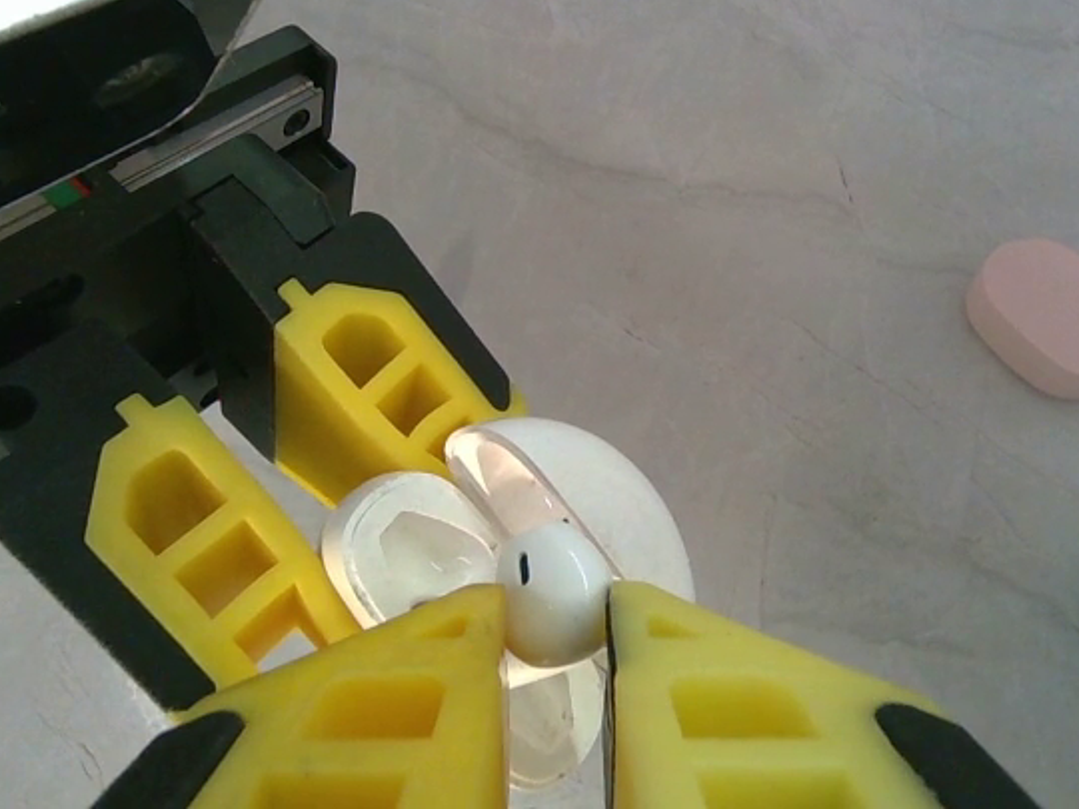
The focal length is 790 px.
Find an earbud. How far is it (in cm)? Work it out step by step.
Pixel: (556, 578)
Endpoints: (546, 525), (568, 663)
Span in pixels = √((568 − 546)² + (663 − 525)²) = 140 px
Real span ≈ 1.5 cm
Depth = focal length × real span ÷ span in pixels = 790 × 1.5 ÷ 140 = 8.5 cm
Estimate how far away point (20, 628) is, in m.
0.282
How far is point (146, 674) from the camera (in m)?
0.092
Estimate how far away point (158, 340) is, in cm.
12.9
